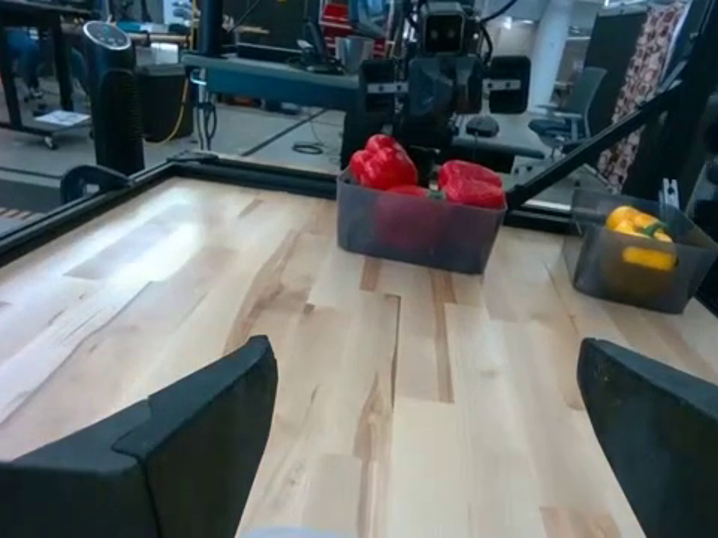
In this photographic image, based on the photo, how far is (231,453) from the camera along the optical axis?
82 mm

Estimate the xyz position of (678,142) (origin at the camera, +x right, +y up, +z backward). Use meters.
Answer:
(0.454, 0.180, -0.660)

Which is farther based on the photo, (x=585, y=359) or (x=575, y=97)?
(x=575, y=97)

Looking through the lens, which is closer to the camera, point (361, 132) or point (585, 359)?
point (585, 359)

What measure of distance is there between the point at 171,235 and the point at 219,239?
53mm

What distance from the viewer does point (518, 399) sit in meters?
0.358

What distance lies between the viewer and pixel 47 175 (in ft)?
8.885

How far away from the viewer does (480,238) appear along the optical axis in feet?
1.761

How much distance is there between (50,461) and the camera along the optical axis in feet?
0.191

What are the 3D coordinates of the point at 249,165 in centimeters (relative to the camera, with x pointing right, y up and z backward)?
(-17.7, 16.9, -80.2)

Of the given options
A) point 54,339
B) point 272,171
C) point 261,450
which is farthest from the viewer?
point 272,171

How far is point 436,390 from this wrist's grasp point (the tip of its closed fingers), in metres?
0.264

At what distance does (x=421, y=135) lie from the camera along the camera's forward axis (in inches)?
26.74

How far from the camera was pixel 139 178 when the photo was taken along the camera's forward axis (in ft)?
2.211

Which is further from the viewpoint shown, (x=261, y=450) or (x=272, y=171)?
(x=272, y=171)

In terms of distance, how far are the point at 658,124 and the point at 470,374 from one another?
53.7cm

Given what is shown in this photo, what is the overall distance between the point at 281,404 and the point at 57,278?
0.845 ft

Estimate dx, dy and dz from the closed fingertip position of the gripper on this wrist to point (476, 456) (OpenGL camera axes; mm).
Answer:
(59, -100, -195)

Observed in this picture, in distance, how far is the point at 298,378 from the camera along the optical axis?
13.98 inches

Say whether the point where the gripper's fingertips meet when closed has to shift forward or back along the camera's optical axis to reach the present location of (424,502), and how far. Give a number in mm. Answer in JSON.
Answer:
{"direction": "forward", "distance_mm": 161}

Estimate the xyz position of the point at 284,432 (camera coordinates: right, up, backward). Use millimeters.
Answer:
(-46, -103, -307)

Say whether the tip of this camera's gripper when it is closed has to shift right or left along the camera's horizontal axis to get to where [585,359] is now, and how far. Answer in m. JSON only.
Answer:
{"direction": "right", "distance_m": 0.032}

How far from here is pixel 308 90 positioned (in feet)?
3.356

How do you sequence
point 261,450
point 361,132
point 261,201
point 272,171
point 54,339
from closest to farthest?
point 261,450 → point 54,339 → point 261,201 → point 272,171 → point 361,132

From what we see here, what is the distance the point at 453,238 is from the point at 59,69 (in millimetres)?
3803

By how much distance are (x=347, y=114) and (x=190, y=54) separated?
1.189ft

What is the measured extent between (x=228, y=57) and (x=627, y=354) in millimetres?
1183
